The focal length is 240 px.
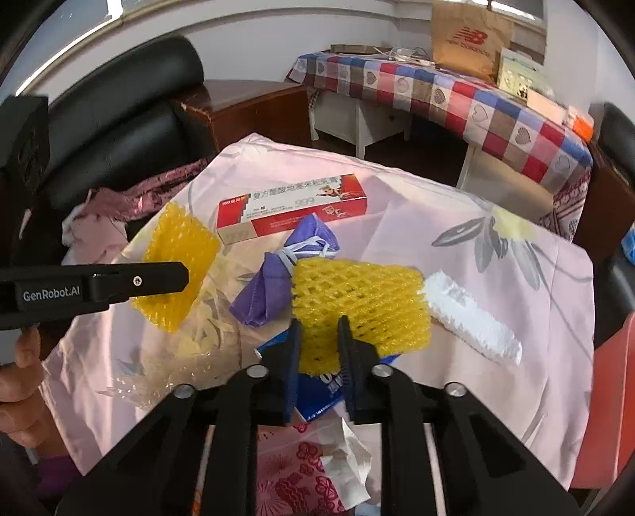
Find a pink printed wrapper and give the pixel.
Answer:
[301,472]

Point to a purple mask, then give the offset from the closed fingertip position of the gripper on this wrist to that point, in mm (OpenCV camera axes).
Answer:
[278, 278], offset (-29, -25, 37)

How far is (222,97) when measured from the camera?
1.193 ft

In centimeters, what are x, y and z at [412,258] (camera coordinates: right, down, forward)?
(7.8, -0.2, 19.2)

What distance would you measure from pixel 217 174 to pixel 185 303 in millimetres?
206

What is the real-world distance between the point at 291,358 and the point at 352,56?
1.153 metres

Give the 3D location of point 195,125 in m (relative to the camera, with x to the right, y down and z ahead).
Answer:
(-0.241, -0.268, 0.381)

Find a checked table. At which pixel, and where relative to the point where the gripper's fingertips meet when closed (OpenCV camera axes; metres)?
[456,95], offset (0.430, -0.555, 0.410)

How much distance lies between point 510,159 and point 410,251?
2.213 feet

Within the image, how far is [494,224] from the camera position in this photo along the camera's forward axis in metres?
0.184

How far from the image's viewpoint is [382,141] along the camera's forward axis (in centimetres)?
125.0

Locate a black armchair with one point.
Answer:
(119, 115)

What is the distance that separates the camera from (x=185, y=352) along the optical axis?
6.23 inches

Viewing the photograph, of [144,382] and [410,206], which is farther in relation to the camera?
[410,206]

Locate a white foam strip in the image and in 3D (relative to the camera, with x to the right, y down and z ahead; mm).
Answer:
(472, 317), at (105, 38, 140)

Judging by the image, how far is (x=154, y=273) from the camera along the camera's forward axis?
0.376 feet

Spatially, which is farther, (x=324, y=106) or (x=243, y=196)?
(x=324, y=106)

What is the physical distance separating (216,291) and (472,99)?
32.14 inches

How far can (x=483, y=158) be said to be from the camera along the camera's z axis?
640mm

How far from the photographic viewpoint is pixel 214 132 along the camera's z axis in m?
0.311

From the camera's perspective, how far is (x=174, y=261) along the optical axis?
0.141 metres

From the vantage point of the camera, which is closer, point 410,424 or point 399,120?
point 410,424
